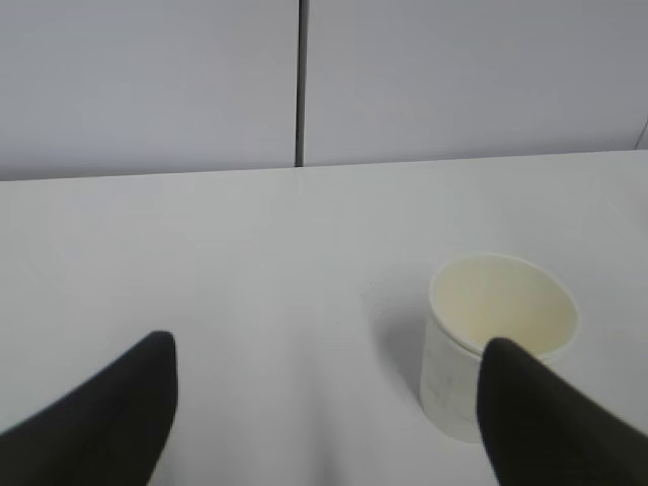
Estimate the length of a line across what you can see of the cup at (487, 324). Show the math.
Real size ≈ 9.7 cm
Edges: (420, 396), (541, 269)
Apparent size = √((541 - 420)² + (396 - 269)²) = 175 px
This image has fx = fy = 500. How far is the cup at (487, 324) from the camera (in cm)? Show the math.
Depth = focal length · real size / apparent size = 500 · 9.7 / 175 = 27.7 cm
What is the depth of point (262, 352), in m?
0.314
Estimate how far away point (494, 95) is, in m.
0.501
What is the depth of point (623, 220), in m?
0.452
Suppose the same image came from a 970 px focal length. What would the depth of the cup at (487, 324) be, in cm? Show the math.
Depth = focal length · real size / apparent size = 970 · 9.7 / 175 = 53.8 cm
